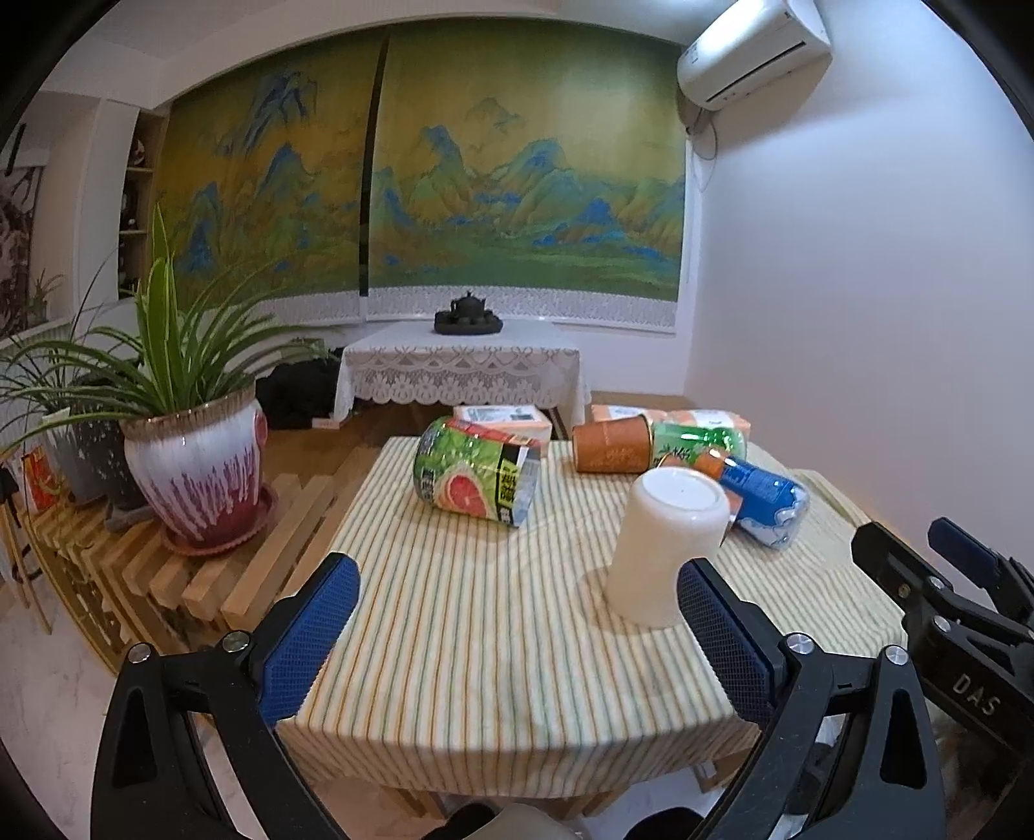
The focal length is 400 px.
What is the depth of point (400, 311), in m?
1.717
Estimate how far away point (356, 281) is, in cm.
163.2
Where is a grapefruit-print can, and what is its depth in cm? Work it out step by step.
Position in the image: (468, 468)
Opposite edges: (464, 513), (487, 428)
Apparent size = √((487 - 464)² + (513 - 428)²) = 88 px
Real size ≈ 7.8 cm
Depth = focal length × real size / apparent size = 400 × 7.8 / 88 = 35.5 cm
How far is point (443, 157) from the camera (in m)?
1.438
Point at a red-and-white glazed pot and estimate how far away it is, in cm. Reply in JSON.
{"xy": [195, 462], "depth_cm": 24.9}
